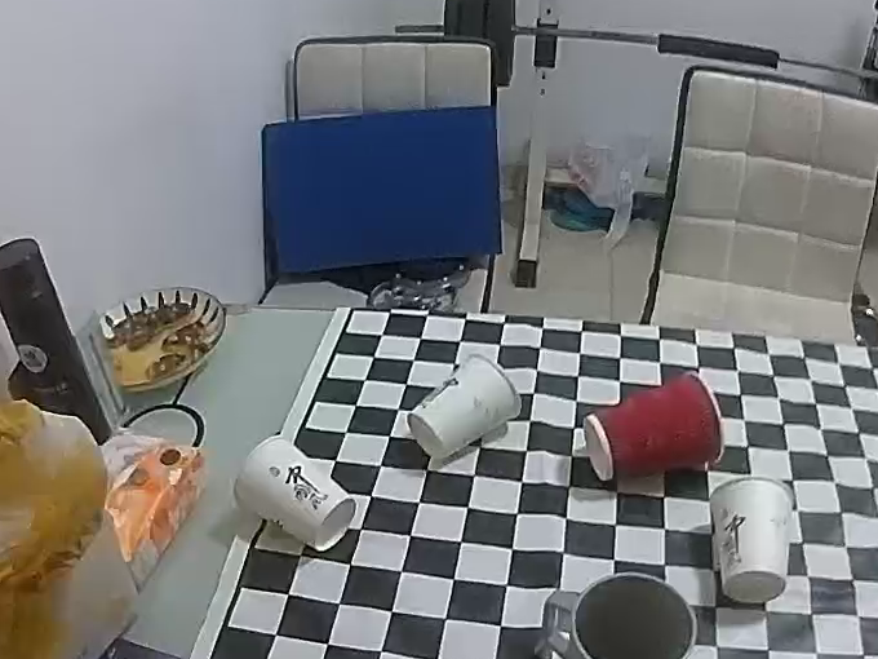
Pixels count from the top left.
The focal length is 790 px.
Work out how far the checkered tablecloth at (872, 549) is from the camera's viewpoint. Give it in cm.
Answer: 67.8 cm
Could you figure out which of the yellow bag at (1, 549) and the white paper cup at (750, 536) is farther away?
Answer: The white paper cup
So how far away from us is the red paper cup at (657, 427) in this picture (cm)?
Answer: 69.5 cm
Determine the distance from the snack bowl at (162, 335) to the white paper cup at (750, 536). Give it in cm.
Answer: 67.1 cm
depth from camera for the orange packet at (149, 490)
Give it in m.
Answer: 0.646 m
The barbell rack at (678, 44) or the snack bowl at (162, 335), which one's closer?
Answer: The snack bowl
